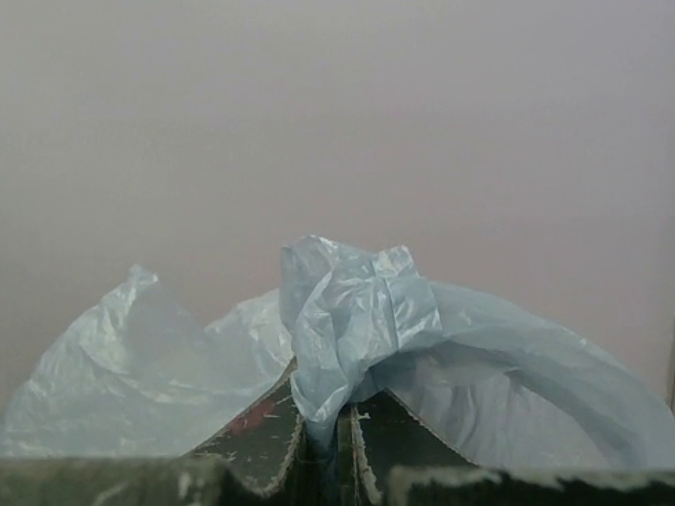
Query: Determine whether the point at (598, 501) is located at a distance greater than 0.05 meters from the camera. Answer yes or no.
Result: No
Query: Can you tell how far the point at (132, 21) is from the camera?
Result: Around 0.596 meters.
Query: What's the spatial distance between the point at (458, 215) and the point at (598, 501)?
Result: Somewhere around 0.652 meters.
Query: Measure the point at (592, 129) to the point at (35, 9), straight line.
Result: Roughly 0.588 meters.
Query: the depth at the point at (592, 129)?
Result: Somewhere near 0.656 meters.
Query: Where along the depth axis is the point at (219, 63), counting from the camera?
Result: The point at (219, 63) sits about 0.610 meters away.
Query: Guess how far the point at (35, 9) is from the lens.
Result: Depth: 0.588 meters.
